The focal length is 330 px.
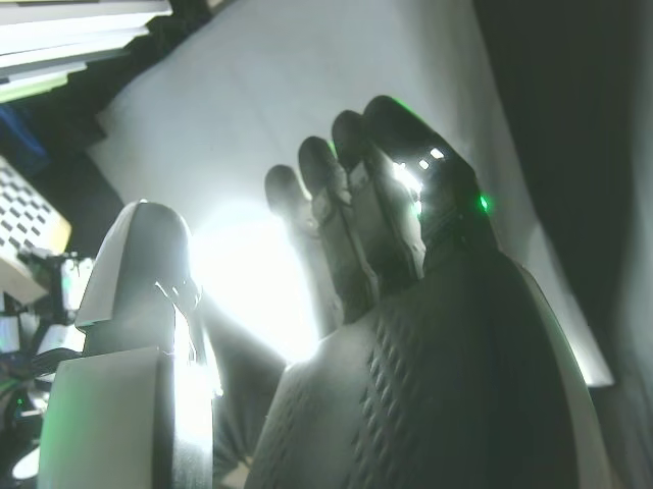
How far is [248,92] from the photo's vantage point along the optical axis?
0.361 metres

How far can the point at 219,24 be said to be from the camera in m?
0.333

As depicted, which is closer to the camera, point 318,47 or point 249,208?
point 318,47

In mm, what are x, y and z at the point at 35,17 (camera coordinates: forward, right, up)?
(164, -161, 124)

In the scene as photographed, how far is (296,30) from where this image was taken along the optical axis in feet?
1.025

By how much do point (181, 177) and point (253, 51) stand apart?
21.0 cm

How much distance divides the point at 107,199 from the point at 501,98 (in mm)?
619

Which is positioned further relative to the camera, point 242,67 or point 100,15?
point 242,67

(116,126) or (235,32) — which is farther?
(116,126)

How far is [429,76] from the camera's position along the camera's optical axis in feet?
1.029

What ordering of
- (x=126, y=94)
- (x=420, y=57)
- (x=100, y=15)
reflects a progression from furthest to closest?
(x=126, y=94), (x=420, y=57), (x=100, y=15)

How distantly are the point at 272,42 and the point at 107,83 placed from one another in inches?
9.99

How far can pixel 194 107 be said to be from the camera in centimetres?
39.6

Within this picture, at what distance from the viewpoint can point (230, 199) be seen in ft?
1.485

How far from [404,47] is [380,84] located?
3.6 cm

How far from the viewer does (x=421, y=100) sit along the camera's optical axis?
32.2 cm

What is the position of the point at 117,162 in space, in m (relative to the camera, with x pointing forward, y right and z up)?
(0.495, -0.343, 0.145)

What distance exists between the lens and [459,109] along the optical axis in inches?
13.48

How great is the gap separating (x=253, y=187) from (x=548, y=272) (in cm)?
52.9

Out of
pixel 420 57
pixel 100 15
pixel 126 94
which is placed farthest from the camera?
pixel 126 94

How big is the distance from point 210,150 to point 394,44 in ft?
0.829

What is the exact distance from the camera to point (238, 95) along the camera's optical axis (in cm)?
36.8

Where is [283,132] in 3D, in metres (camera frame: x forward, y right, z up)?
(0.373, -0.074, 0.141)
